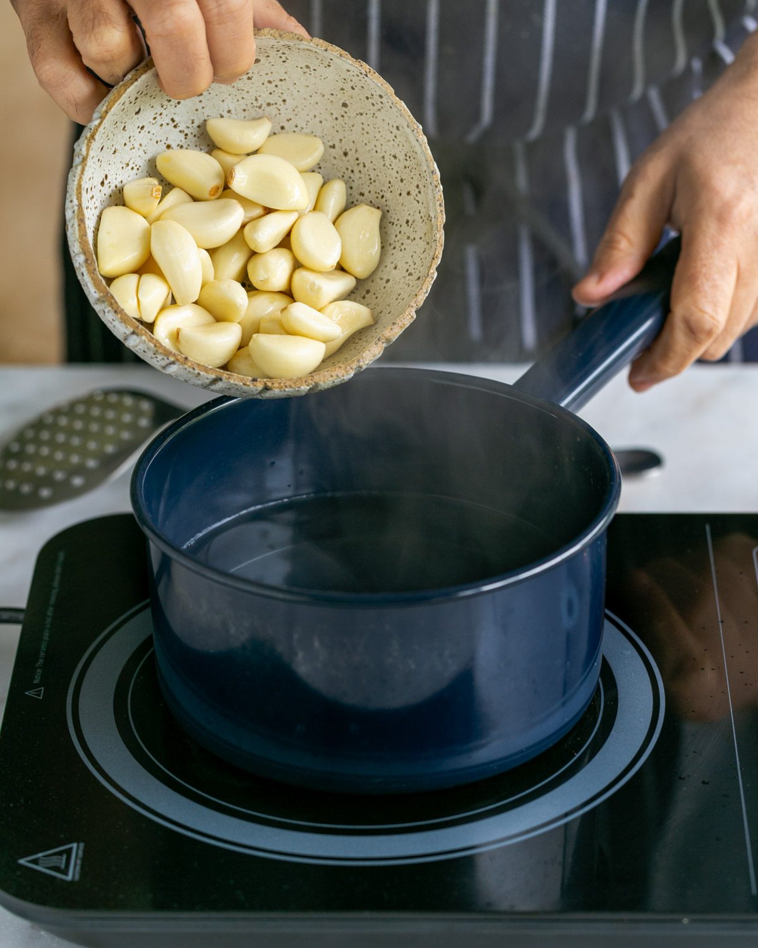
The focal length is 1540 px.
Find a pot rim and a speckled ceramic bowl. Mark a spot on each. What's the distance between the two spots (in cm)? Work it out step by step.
Pot rim: at (384, 597), depth ~ 46.0 cm
Speckled ceramic bowl: at (348, 155), depth ~ 61.2 cm
Gap across the image ~ 16.4 cm
Depth gap = 61.2 - 46.0 = 15.2 cm
Distance = sqrt(gap across the image**2 + depth gap**2) = sqrt(16.4**2 + 15.2**2) = 22.4 cm
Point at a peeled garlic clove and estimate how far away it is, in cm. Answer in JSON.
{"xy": [177, 260], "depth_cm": 55.6}
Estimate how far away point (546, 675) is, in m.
0.50
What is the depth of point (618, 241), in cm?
69.4
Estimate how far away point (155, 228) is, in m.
0.56
